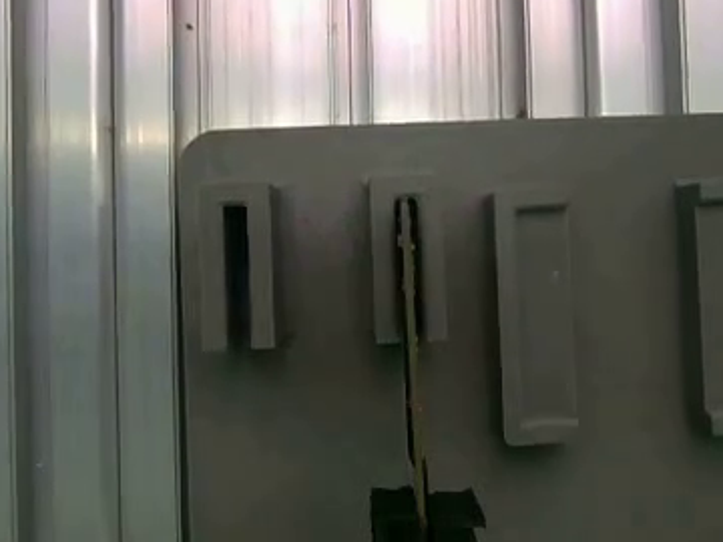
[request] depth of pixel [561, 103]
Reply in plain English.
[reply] That's 0.197 meters.
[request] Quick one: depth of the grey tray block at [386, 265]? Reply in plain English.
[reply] About 0.179 meters.
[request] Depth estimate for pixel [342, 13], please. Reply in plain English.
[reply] Depth: 0.199 meters.
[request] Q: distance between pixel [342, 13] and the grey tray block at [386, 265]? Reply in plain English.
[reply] About 0.068 meters apart.
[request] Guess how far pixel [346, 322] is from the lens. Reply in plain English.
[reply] 0.190 meters, roughly.
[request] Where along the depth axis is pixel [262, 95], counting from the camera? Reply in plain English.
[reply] The camera is 0.197 meters from pixel [262, 95].
